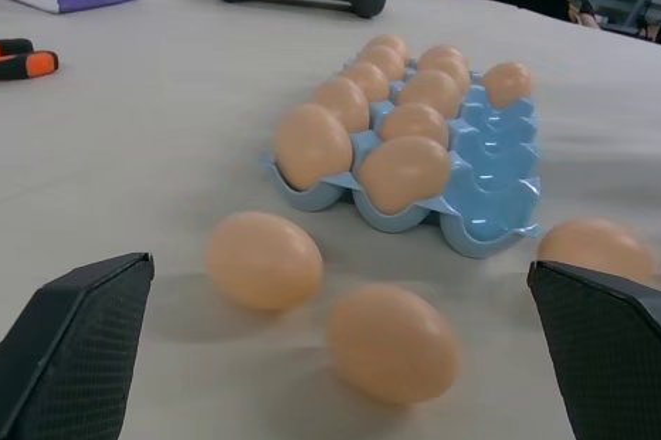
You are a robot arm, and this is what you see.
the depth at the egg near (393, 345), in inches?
6.8 in
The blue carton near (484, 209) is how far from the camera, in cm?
27.7 cm
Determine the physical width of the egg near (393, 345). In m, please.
0.042 m
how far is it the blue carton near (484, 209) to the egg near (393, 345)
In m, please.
0.129 m
